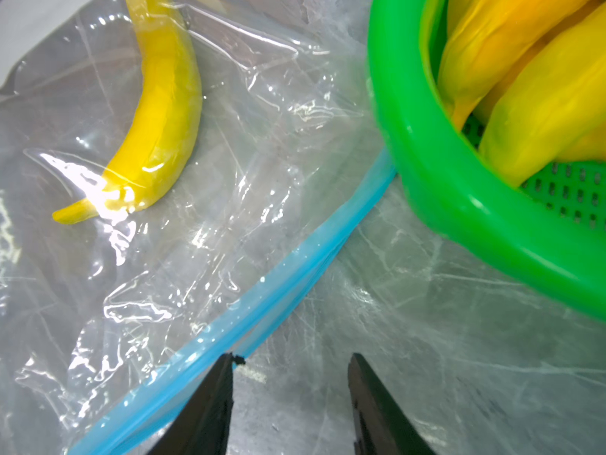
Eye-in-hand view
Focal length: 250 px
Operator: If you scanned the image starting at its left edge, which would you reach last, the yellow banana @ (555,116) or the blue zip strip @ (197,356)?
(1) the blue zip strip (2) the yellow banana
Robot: 2
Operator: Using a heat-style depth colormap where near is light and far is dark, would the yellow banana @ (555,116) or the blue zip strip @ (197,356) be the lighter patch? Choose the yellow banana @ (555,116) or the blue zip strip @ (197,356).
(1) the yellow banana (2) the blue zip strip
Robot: 1
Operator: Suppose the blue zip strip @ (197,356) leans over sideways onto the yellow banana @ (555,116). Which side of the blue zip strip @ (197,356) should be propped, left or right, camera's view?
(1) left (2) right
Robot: 2
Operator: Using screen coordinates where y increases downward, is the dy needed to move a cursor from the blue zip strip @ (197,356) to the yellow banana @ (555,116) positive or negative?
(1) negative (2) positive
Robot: 1
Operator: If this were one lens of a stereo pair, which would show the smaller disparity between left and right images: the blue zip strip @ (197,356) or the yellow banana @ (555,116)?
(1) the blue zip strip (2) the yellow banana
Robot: 1
